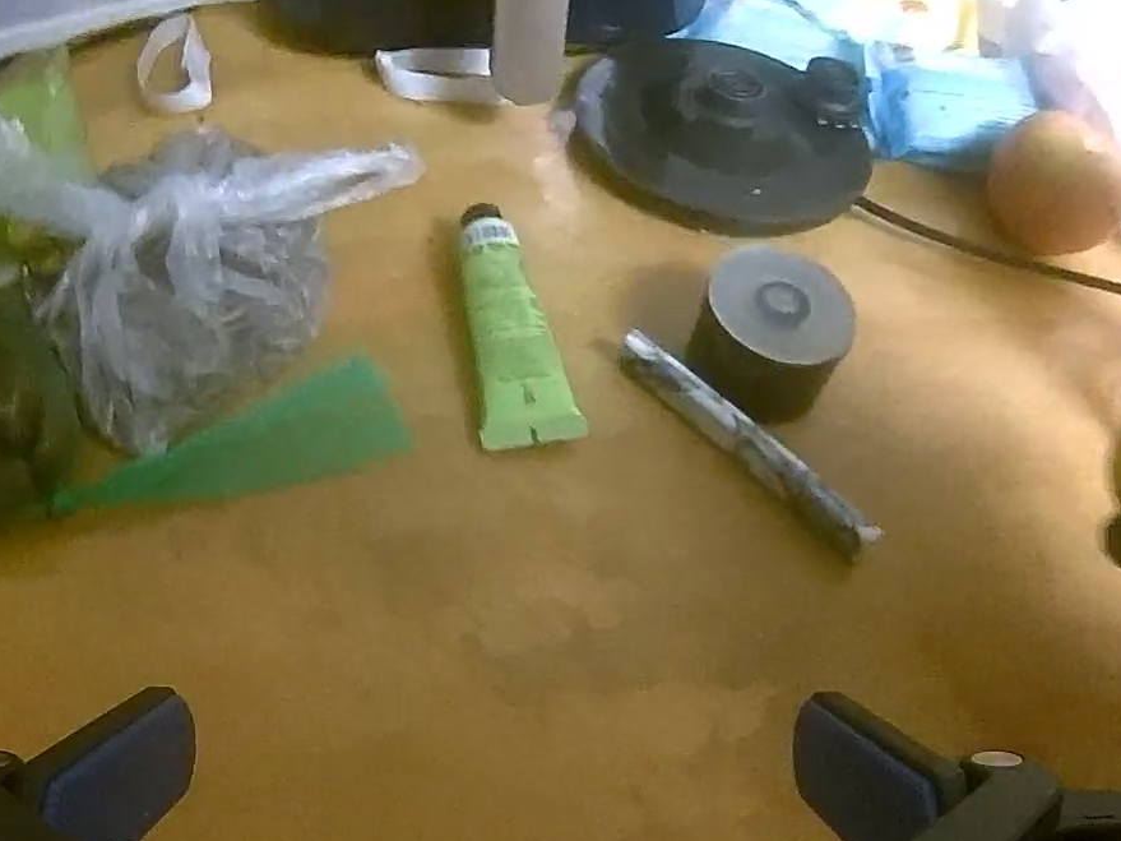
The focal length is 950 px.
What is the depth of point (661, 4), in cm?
42.7
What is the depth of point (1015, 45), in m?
0.451
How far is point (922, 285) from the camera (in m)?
0.383
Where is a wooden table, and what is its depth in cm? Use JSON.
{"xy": [378, 629], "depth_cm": 27.6}
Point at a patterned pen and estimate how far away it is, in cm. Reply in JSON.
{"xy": [741, 443], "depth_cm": 31.5}
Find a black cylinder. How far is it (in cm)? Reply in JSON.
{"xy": [764, 333], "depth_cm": 30.8}
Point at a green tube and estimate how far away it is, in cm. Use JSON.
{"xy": [512, 328], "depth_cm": 32.2}
